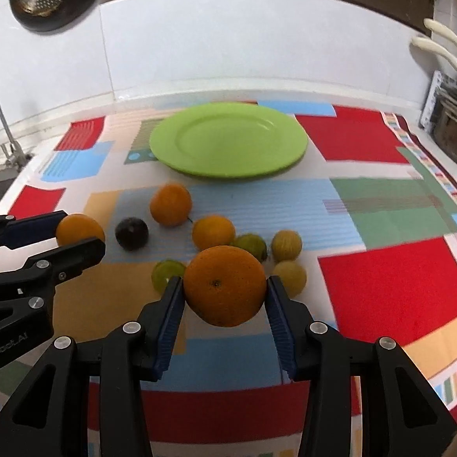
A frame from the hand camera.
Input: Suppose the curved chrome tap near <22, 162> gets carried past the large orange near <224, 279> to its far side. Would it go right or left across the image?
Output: right
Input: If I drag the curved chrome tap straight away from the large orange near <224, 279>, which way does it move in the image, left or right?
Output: left
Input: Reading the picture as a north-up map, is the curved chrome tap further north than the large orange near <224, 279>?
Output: yes
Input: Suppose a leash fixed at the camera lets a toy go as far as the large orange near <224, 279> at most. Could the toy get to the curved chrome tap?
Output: no
